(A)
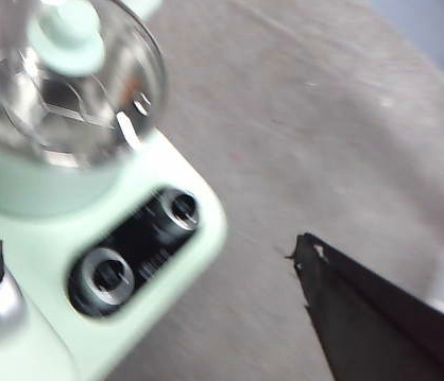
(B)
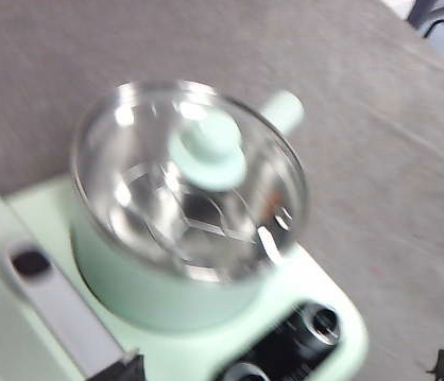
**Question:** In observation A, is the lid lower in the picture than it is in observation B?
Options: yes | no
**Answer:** no

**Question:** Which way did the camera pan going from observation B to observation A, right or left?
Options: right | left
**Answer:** right

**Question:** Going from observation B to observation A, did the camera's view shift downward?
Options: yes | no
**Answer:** yes

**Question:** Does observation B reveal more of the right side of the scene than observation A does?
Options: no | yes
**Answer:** no

